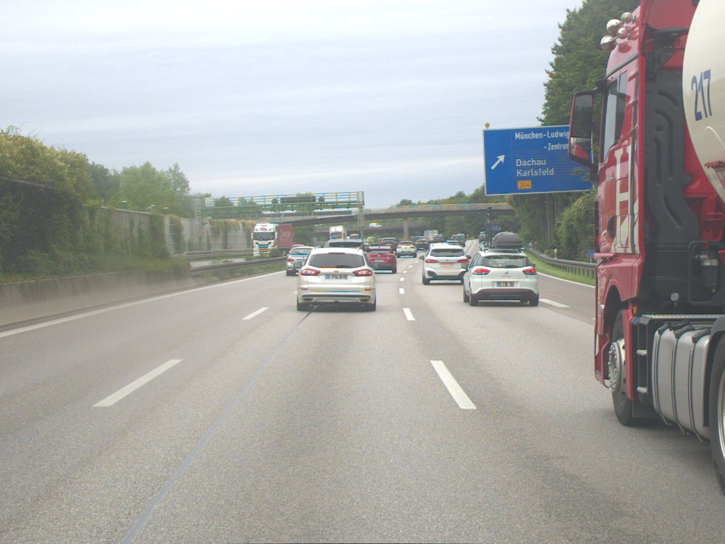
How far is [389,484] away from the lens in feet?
32.5

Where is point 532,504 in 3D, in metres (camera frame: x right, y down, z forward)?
(1.02, 1.38, 9.33)

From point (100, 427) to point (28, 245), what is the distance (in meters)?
22.5

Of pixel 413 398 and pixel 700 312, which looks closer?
pixel 700 312

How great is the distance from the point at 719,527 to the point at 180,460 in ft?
13.3

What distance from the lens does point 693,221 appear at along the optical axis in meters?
11.4

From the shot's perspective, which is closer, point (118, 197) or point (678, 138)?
point (678, 138)

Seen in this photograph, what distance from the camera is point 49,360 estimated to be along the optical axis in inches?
791

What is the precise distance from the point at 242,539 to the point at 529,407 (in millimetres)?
7032

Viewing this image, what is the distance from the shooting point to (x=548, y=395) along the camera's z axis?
51.9ft

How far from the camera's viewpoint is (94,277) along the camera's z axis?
3679 cm

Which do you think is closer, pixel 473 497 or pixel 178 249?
pixel 473 497

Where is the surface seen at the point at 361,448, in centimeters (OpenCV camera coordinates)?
(-1, 132, 1169)

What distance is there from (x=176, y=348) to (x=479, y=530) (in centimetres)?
1458

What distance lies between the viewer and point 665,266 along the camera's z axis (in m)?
11.7

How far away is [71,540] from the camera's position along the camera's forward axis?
802 centimetres

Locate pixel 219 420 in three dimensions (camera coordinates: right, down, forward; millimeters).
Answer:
(-1242, 1278, 13490)

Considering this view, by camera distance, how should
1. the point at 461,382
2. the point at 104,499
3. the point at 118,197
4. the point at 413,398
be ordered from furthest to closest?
the point at 118,197 → the point at 461,382 → the point at 413,398 → the point at 104,499

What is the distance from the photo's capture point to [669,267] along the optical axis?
37.6 feet

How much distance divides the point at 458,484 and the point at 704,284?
103 inches

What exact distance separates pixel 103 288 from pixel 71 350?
16.1 m

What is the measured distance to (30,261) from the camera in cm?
3439

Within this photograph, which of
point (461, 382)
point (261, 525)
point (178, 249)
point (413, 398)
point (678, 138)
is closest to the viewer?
point (261, 525)
